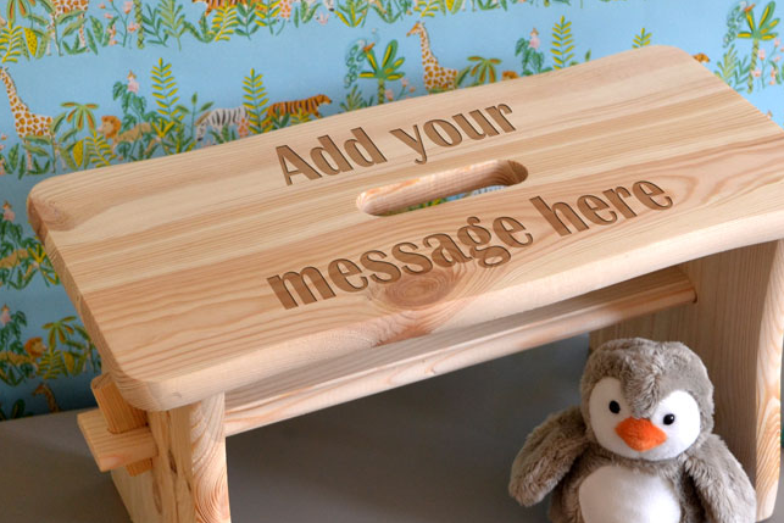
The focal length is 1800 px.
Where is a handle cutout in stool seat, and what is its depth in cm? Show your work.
Location: (440, 187)
Opposite edges: (357, 206), (524, 167)
Size in the image = sqrt((524 - 357)^2 + (206 - 167)^2) = 171 px
Actual size ≈ 9.1 cm
Depth = focal length * actual size / size in the image = 1800 * 9.1 / 171 = 95.8 cm
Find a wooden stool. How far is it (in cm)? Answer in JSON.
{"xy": [420, 272], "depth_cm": 88.1}
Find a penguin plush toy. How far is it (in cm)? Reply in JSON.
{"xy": [637, 466], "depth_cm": 99.2}
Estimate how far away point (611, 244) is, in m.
0.896
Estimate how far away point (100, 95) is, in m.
1.040
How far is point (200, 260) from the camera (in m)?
0.892
